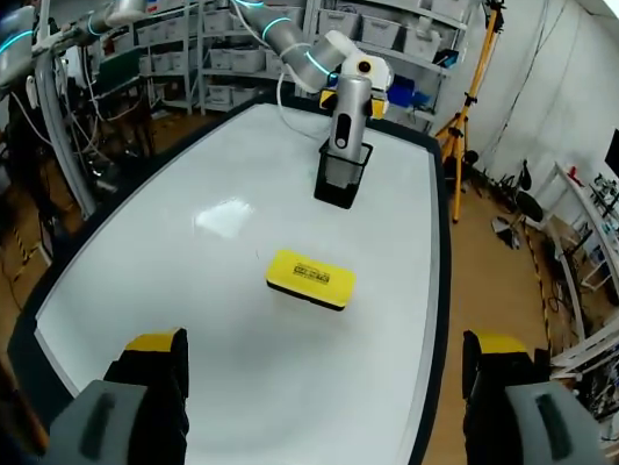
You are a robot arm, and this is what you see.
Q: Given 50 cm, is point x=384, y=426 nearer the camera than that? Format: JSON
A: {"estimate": true}
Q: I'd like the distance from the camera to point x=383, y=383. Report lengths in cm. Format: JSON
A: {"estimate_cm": 24.2}
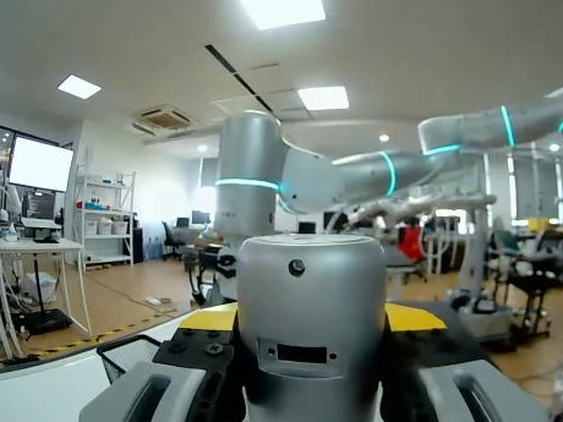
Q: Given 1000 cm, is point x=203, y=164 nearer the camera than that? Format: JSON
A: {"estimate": true}
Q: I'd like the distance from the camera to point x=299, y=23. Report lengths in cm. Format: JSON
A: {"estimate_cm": 179.4}
